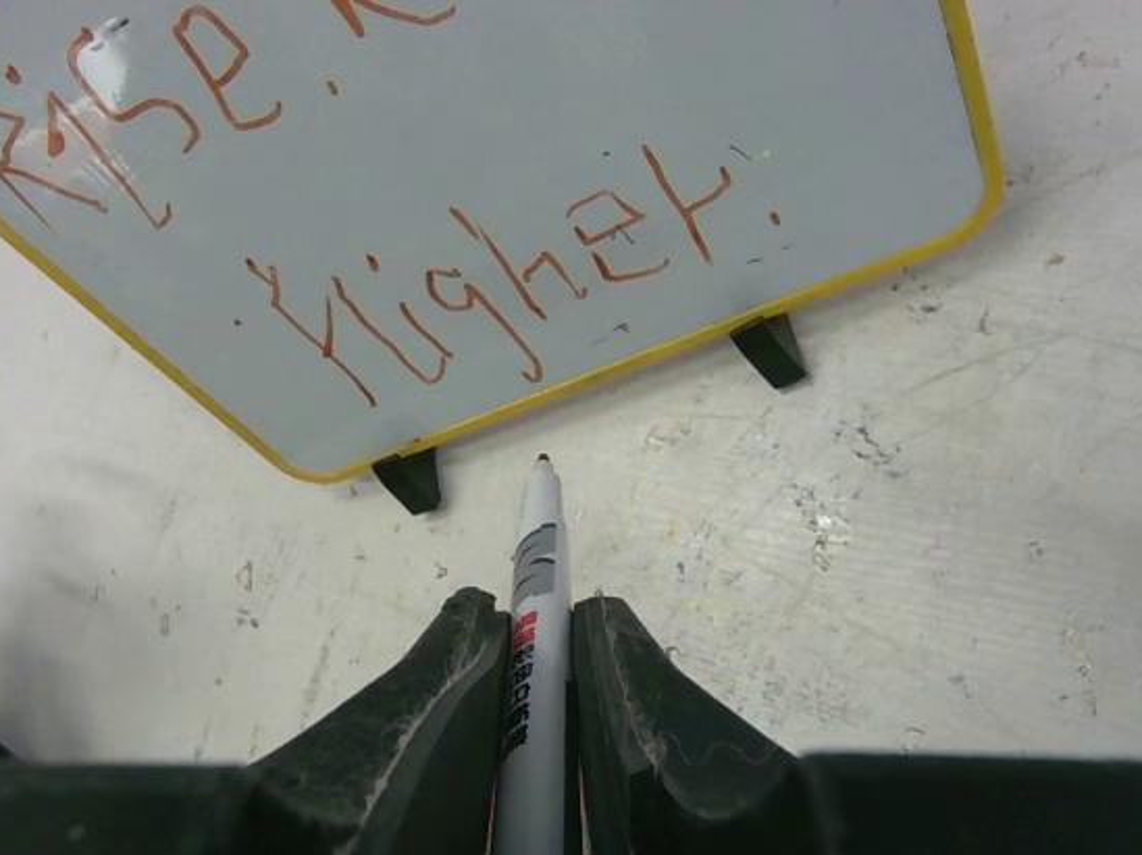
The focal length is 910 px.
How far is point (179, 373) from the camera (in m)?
0.35
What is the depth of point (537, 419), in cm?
37.8
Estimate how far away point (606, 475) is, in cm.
35.6
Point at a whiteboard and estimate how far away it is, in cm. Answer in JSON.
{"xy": [406, 209], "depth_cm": 29.1}
